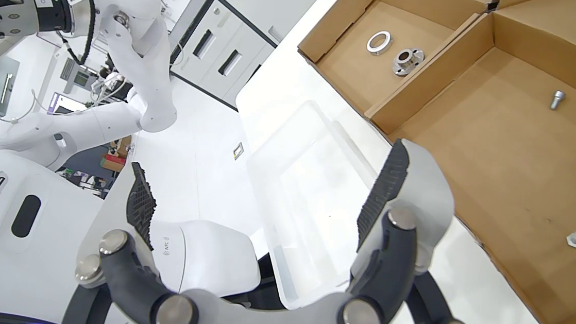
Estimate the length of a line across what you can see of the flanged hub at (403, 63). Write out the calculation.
Real size ≈ 5.7 cm
Edges: (394, 72), (419, 49)
Apparent size = √((419 − 394)² + (72 − 49)²) = 34 px
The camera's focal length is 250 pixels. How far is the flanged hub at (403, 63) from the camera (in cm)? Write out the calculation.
Distance = focal length × real size ÷ apparent size = 250 × 5.7 ÷ 34 = 41.9 cm
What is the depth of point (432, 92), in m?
0.378
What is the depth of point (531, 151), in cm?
27.0
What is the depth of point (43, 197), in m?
0.375
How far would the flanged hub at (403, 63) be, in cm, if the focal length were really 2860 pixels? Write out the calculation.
Distance = focal length × real size ÷ apparent size = 2860 × 5.7 ÷ 34 = 479.5 cm
